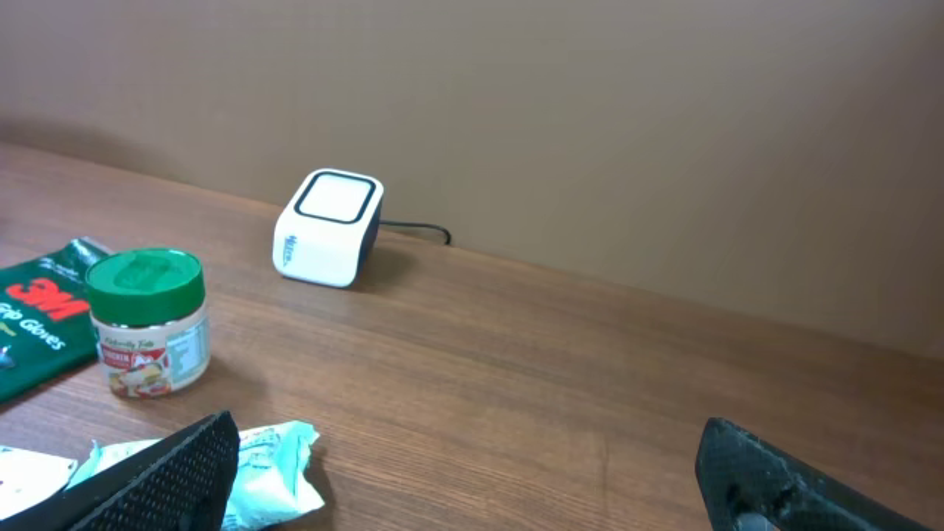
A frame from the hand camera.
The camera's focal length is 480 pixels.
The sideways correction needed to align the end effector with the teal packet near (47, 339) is 29.7 centimeters to the left.
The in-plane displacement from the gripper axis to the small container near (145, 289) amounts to 20.1 centimeters to the left and 6.6 centimeters down.
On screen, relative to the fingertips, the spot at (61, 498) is lower.
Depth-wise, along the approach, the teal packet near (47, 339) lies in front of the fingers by 20.8 centimeters.
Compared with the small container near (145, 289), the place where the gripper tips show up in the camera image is lower.
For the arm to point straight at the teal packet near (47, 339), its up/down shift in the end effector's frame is 11.6 centimeters down.
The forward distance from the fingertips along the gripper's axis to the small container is 18.8 centimeters.
